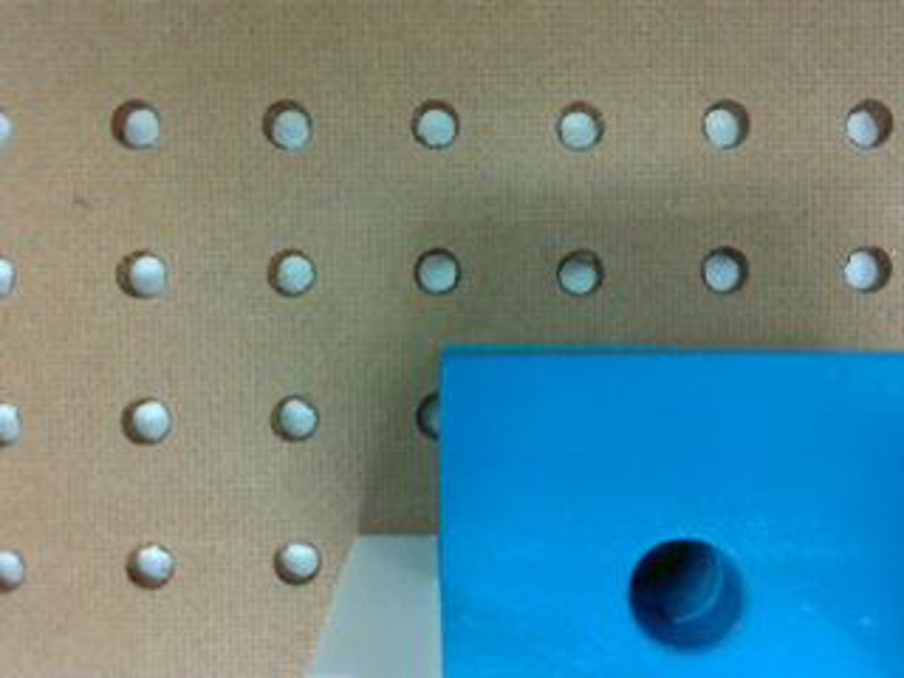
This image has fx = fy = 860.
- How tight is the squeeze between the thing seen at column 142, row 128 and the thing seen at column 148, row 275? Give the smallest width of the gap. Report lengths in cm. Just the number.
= 2
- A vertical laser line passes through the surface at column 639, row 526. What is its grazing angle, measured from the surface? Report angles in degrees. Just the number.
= 88
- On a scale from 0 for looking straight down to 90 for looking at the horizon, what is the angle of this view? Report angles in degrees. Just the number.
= 4
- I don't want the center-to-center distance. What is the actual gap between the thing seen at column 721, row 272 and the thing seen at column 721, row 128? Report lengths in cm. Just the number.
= 2
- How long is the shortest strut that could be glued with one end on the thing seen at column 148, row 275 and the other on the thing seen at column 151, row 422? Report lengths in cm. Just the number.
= 2
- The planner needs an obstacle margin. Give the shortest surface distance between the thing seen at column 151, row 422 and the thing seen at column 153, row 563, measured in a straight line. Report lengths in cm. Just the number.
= 2
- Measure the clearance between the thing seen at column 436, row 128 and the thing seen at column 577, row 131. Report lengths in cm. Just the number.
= 2
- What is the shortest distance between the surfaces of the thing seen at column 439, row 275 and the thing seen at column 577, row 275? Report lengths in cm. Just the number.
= 2
